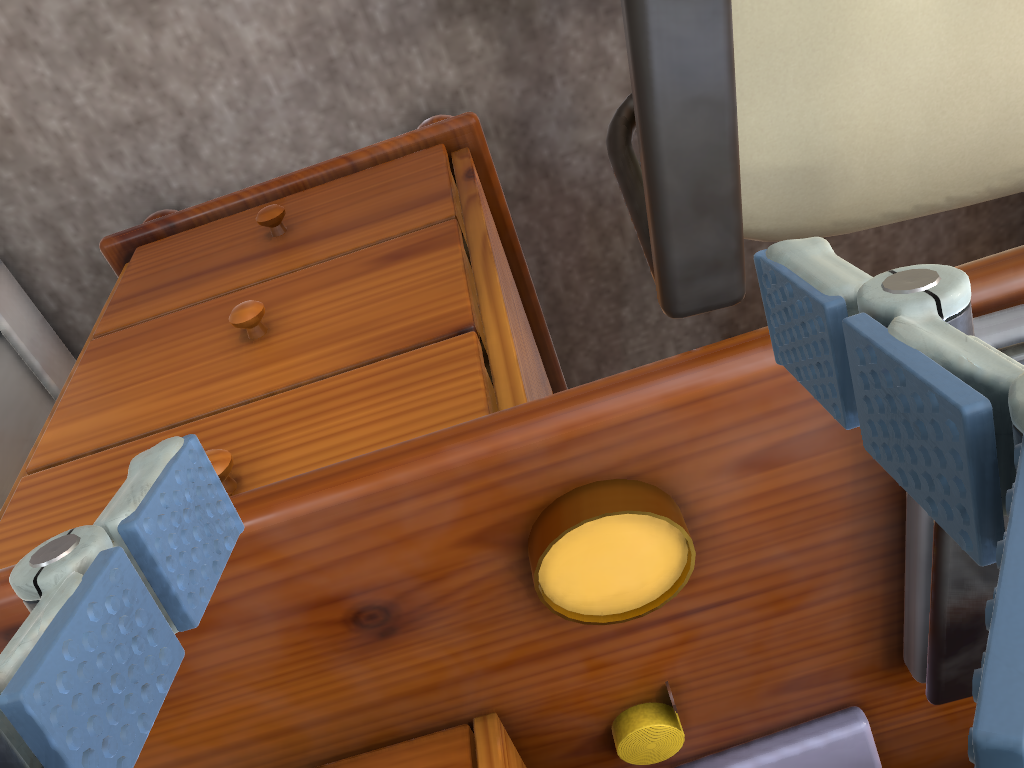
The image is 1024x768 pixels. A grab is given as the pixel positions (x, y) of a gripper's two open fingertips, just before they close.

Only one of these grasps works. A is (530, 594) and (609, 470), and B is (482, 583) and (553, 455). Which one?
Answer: A

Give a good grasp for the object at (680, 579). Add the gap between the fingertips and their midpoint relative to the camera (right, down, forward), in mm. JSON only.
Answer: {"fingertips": [[521, 567], [694, 519]], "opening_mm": 90, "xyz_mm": [48, 80, 436]}

